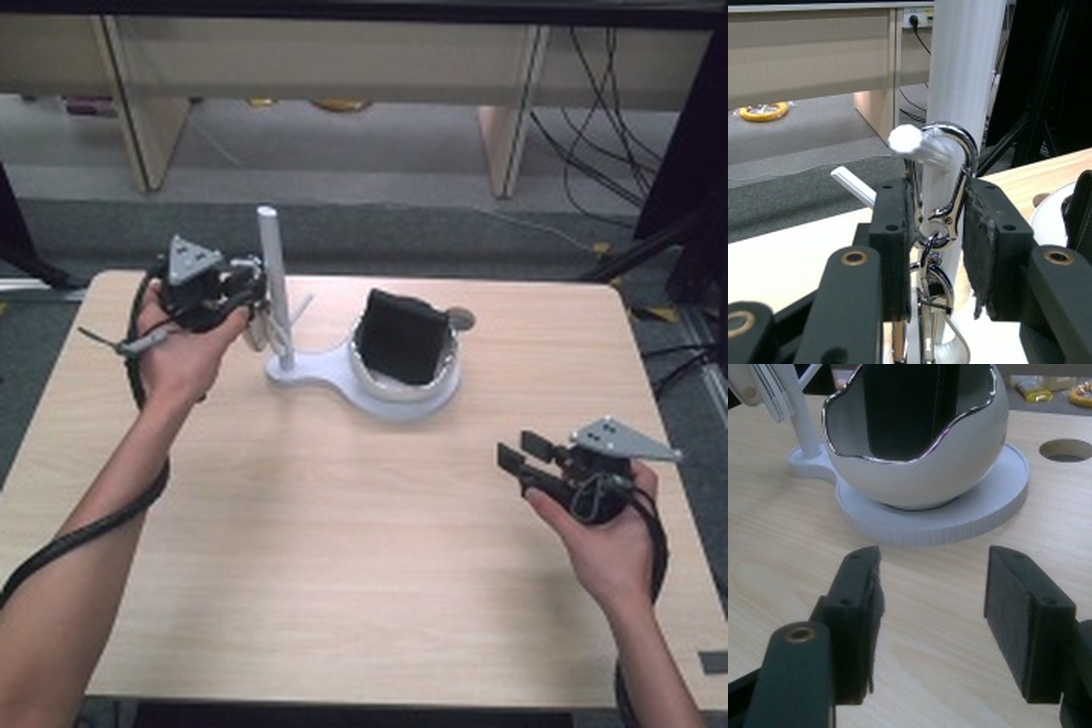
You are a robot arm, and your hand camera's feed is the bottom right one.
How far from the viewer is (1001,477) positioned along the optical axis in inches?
11.68

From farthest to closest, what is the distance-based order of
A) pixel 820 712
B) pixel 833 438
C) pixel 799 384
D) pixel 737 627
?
pixel 799 384 > pixel 833 438 > pixel 737 627 > pixel 820 712

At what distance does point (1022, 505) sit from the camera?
0.942 feet

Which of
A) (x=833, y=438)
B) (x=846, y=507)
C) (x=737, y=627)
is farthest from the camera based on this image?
(x=846, y=507)

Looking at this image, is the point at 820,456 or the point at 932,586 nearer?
the point at 932,586

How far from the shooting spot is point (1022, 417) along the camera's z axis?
41.7 cm

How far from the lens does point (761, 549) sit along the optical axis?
11.33 inches

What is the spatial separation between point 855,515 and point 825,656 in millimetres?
228

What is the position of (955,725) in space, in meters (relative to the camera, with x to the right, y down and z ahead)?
(0.021, 0.084, 0.166)

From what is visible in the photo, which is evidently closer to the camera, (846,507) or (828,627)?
(828,627)

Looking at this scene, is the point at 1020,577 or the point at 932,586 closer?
the point at 1020,577

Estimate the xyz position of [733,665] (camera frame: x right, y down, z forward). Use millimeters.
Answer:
(-105, 71, 207)

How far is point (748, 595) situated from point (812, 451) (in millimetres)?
184

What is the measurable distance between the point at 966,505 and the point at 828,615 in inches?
8.41

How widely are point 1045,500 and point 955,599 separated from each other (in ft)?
0.411

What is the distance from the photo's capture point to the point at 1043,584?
80 millimetres

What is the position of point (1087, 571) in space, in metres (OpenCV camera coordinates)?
(0.113, 0.016, 0.228)

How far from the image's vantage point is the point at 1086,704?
0.068 m

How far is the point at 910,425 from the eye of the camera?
24.8 cm

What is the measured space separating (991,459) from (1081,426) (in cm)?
19.4

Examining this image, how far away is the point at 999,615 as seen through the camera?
0.094 metres

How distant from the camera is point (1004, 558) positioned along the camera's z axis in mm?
93

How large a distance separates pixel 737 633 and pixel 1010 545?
194 mm
